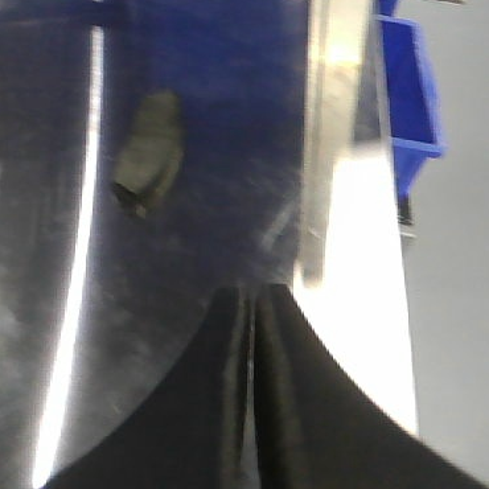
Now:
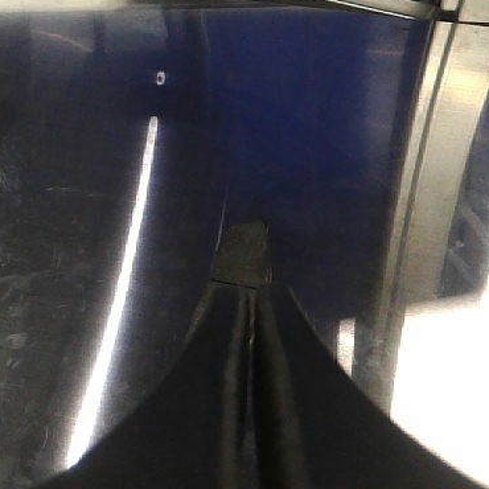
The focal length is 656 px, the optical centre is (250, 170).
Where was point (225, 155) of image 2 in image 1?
[141, 50]
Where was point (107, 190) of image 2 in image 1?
[40, 82]
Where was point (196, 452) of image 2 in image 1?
on the gripper
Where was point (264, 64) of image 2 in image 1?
out of view
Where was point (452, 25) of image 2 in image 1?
out of view
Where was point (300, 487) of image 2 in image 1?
on the gripper
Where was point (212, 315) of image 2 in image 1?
on the gripper
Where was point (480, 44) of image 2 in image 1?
out of view
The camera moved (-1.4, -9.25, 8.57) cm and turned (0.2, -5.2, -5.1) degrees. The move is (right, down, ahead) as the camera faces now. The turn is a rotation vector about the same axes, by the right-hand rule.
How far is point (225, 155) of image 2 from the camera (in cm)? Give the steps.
Match in image 1: (141, 50)
Lens distortion: small
With the camera's turn undone = (141, 50) rotated by (-0.2, 5.2, 5.1) degrees = (212, 47)
Disparity in y = 47 - 155 = -108 px
Pixels from centre = 47 - 170 = -123 px
Depth = (focal length * move down - pixels from centre * move ahead) / disparity = (656 * (-9.25) - (-123) * 8.57) / (-108) = (-6068 - (-1054.11)) / (-108) = -5013.89 / (-108) = 46.4 cm
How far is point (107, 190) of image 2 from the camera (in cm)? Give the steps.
Match in image 1: (40, 82)
Lens distortion: small
With the camera's turn undone = (40, 82) rotated by (-0.2, 5.2, 5.1) degrees = (112, 71)
Disparity in y = 71 - 190 = -119 px
Pixels from centre = 71 - 170 = -99 px
Depth = (focal length * move down - pixels from centre * move ahead) / disparity = (656 * (-9.25) - (-99) * 8.57) / (-119) = (-6068 - (-848.43)) / (-119) = -5219.57 / (-119) = 43.9 cm
